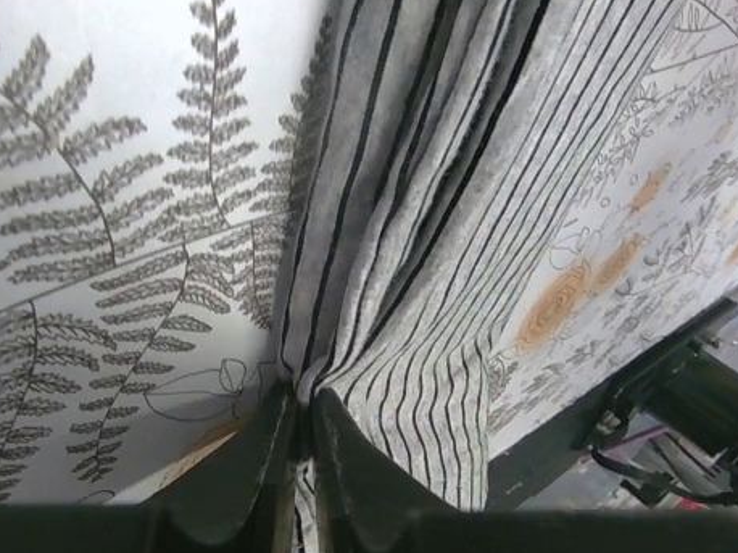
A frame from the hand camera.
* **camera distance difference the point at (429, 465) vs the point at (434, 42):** 84 millimetres
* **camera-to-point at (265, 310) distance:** 125 millimetres
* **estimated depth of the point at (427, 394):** 184 millimetres
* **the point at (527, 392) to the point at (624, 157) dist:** 125 millimetres
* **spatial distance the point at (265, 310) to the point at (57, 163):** 55 millimetres
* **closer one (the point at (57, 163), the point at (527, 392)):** the point at (57, 163)
